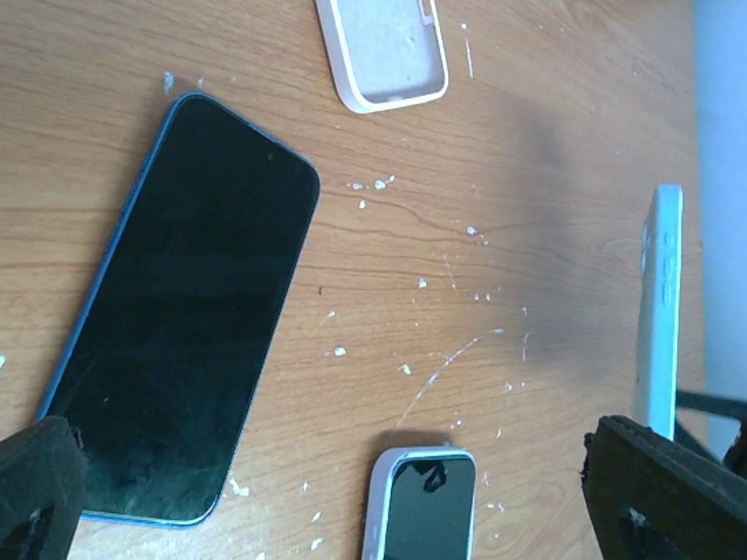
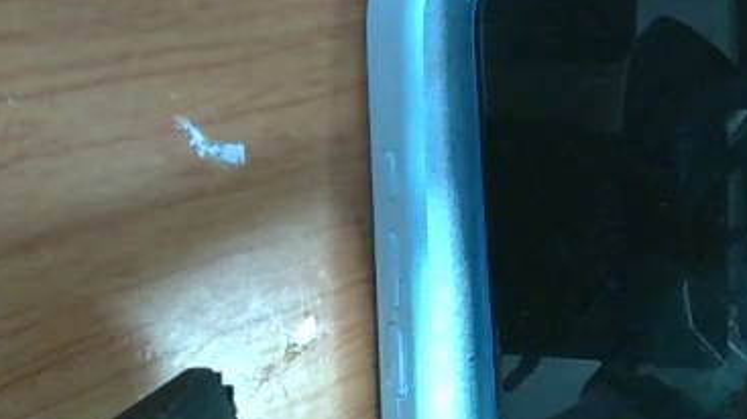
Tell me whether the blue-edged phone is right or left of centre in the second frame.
right

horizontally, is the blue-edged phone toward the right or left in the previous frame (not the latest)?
right

